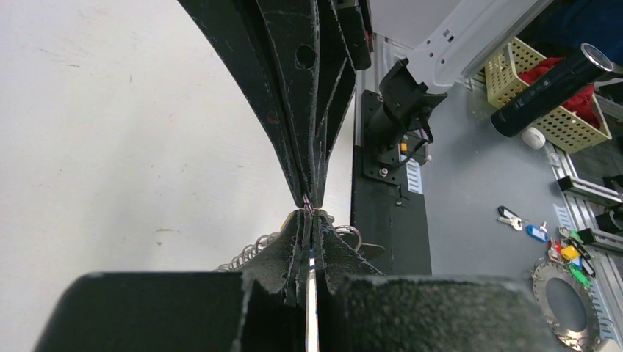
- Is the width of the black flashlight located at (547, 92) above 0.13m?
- No
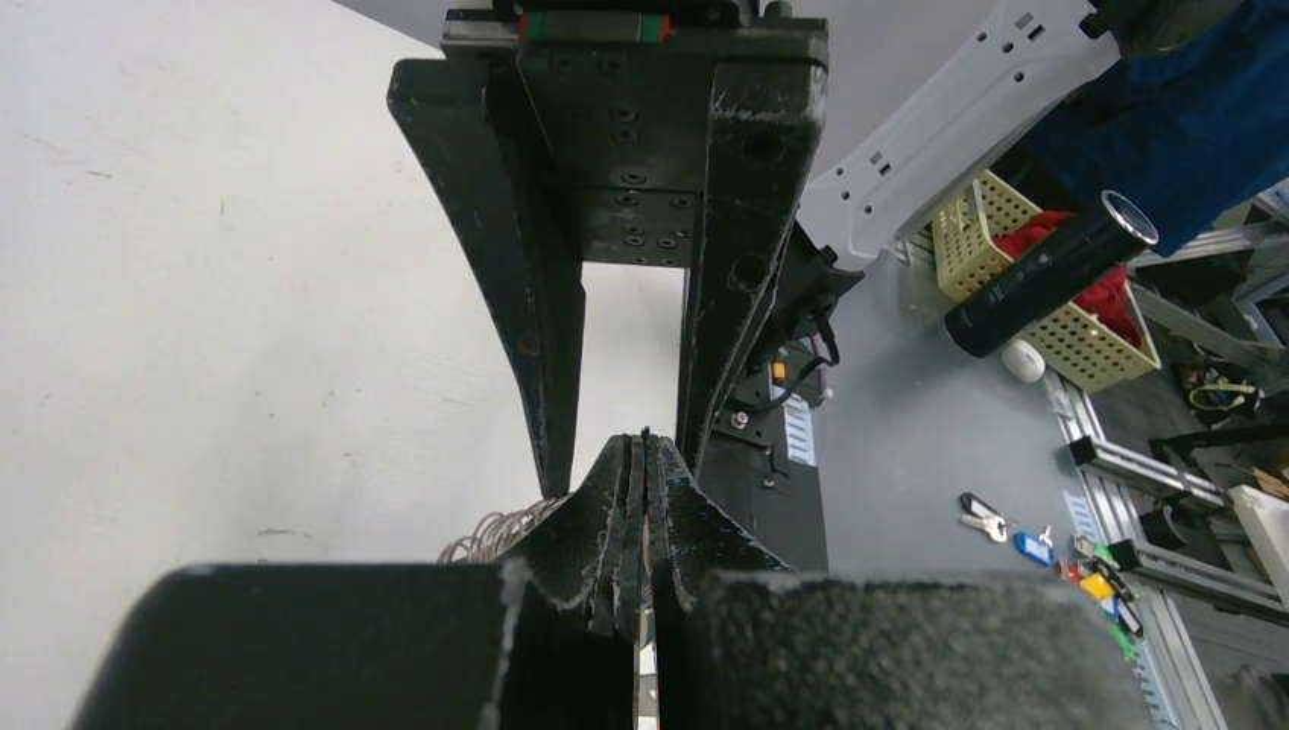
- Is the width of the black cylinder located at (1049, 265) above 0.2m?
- No
